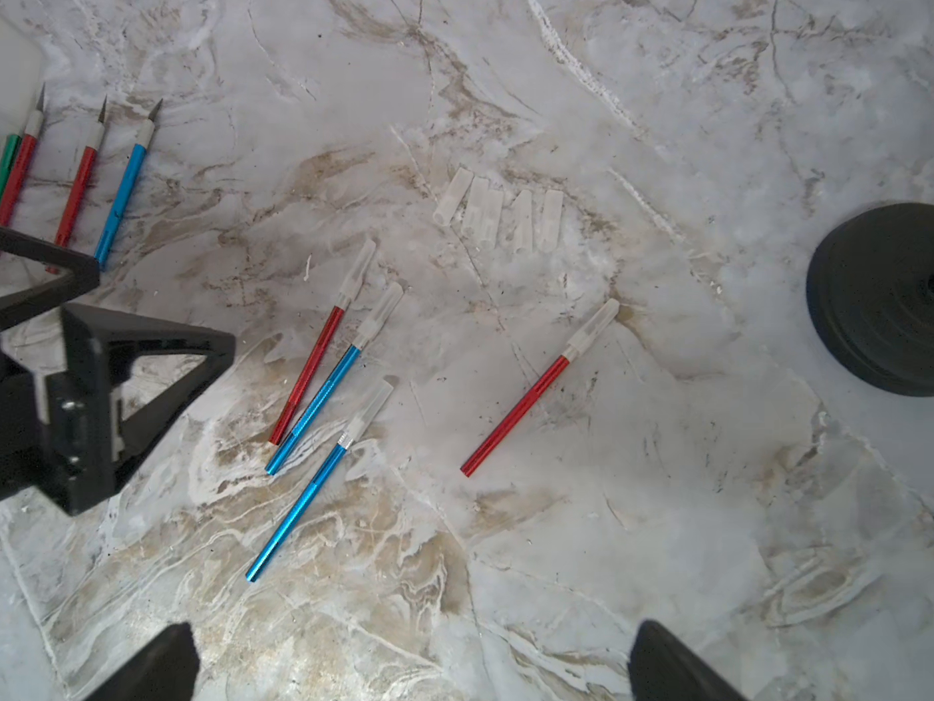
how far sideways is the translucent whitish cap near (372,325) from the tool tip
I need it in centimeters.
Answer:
Just about 3.0 centimeters to the left.
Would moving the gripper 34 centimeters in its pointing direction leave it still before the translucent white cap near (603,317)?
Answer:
No
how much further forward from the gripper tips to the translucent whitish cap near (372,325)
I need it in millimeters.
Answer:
Something like 221 millimeters.
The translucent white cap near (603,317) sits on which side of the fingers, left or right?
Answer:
Hmm, right.
